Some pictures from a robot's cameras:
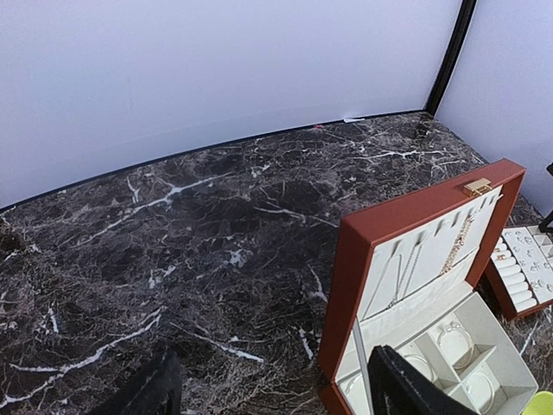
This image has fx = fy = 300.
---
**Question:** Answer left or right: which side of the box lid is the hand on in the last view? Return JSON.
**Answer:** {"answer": "left"}

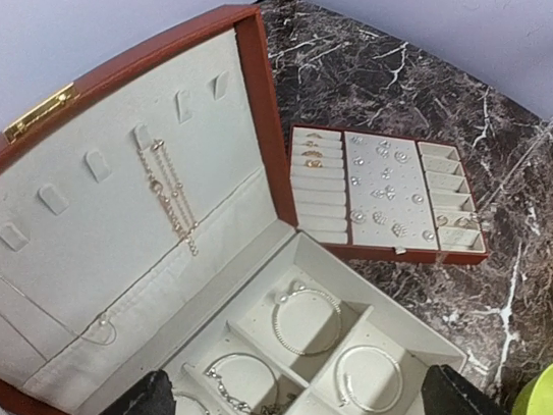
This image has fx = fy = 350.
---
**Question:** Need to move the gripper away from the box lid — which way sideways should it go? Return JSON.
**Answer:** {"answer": "right"}

